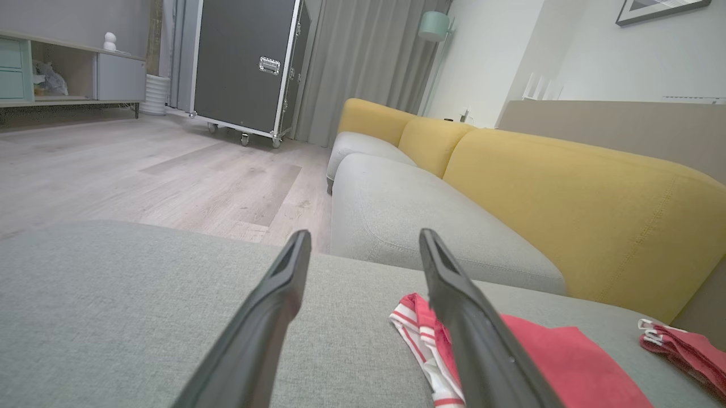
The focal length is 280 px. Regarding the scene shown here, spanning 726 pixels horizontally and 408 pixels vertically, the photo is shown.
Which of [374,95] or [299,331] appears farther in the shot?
[374,95]

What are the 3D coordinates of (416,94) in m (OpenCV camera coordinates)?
(0.653, -1.481, 3.363)

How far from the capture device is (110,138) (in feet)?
5.366

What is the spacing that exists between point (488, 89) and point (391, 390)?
85.29 inches

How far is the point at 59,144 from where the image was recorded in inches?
52.97

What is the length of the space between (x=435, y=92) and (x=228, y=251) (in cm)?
310.7

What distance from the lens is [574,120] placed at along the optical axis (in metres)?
1.192

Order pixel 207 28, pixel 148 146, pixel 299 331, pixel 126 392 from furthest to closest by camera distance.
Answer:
pixel 207 28
pixel 148 146
pixel 299 331
pixel 126 392

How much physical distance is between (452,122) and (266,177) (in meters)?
1.246

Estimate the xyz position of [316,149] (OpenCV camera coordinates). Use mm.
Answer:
(-511, -745, 3081)

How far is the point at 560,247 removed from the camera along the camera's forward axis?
0.768 meters

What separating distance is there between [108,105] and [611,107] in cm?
340.5

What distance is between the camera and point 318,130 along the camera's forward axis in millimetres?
3366

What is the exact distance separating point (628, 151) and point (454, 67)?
205.7 centimetres

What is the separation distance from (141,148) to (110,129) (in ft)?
1.397

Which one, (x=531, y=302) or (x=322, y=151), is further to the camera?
(x=322, y=151)

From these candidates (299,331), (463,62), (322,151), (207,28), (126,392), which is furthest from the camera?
(322,151)

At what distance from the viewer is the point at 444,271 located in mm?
81

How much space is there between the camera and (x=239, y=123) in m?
2.276

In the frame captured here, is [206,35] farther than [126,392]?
Yes

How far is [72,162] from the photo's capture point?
1.216 metres

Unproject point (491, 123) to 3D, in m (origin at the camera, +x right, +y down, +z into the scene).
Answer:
(0.840, -0.604, 1.792)

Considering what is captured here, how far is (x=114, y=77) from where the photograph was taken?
1.859m
